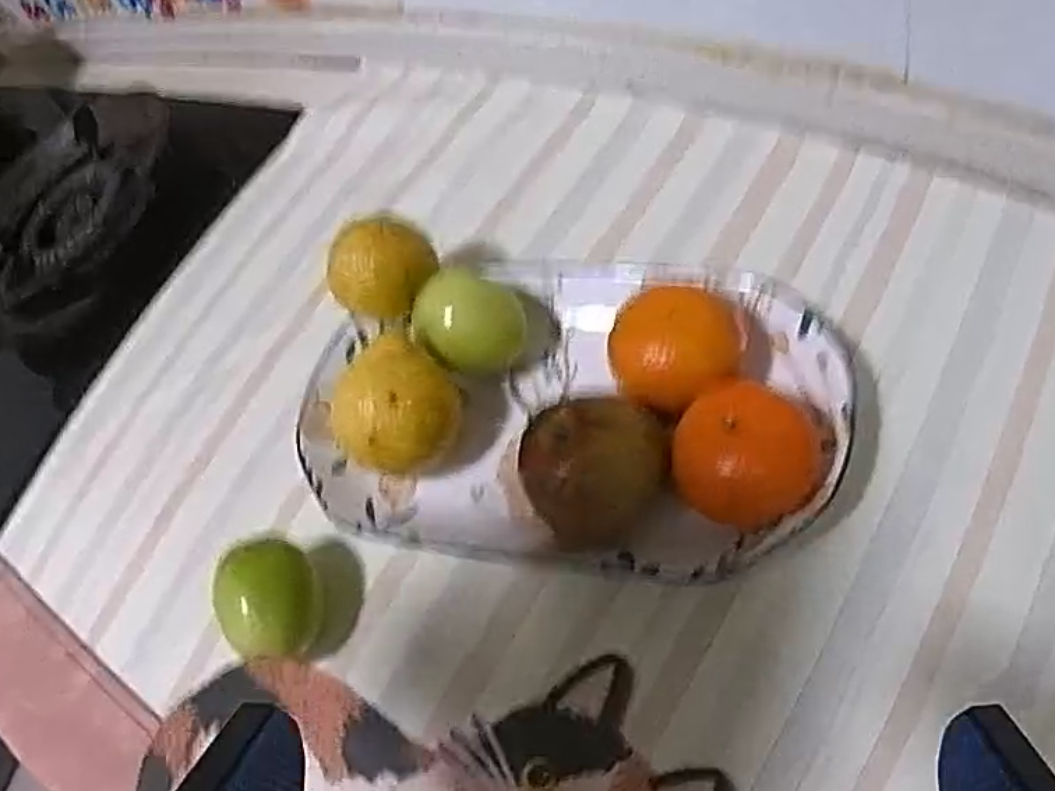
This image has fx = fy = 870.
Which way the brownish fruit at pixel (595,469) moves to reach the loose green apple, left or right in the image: left.
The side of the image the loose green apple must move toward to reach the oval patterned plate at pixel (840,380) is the right.
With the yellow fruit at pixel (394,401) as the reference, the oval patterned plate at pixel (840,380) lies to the right in the picture.
